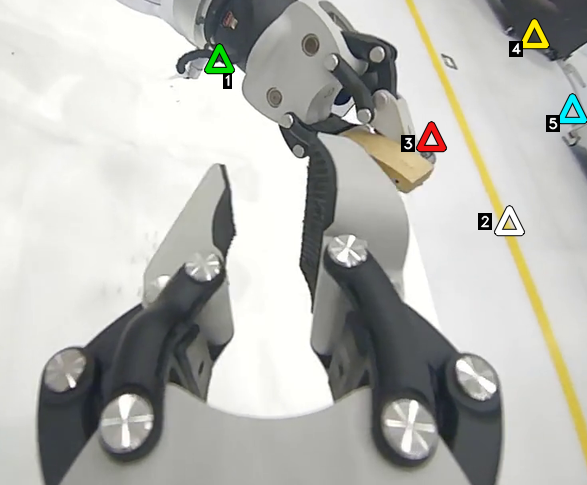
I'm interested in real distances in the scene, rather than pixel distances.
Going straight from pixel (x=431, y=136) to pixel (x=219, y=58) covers 1.9 m.
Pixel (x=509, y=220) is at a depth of 2.0 m.
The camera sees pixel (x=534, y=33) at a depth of 3.2 m.
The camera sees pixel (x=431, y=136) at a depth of 1.9 m.
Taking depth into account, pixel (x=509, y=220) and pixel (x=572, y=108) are 2.0 m apart.
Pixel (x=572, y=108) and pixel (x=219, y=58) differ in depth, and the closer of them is pixel (x=219, y=58).
